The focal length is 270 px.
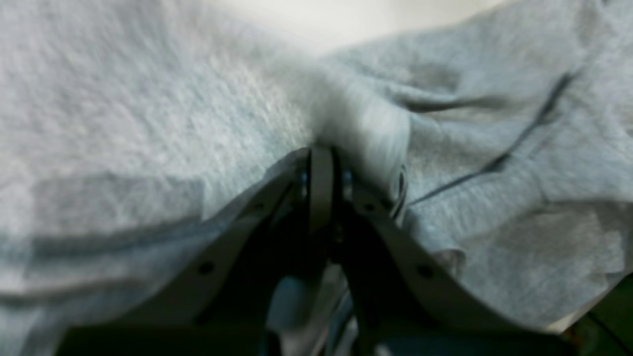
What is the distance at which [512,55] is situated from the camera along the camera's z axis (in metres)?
0.145

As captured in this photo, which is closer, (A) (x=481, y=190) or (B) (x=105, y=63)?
(B) (x=105, y=63)

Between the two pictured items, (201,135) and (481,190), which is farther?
(481,190)

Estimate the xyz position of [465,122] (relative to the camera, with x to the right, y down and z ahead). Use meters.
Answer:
(0.075, -0.030, 0.140)

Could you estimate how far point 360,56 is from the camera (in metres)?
0.124

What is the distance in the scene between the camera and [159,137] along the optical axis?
0.327 feet

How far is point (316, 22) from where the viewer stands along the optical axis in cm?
11.1

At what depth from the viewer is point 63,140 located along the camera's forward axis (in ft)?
0.293

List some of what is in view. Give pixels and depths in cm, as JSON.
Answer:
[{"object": "T-shirt", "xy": [148, 113], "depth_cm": 9.7}]

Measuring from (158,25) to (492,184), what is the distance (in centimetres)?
16.9

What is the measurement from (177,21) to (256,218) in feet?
0.247

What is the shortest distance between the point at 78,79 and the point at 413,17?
5.34 inches

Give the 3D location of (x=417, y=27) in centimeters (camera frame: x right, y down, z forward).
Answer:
(4.5, -7.3, 12.7)

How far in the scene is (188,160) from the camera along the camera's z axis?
104 mm

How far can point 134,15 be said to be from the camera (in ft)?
0.291

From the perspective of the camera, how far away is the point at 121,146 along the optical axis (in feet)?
0.314
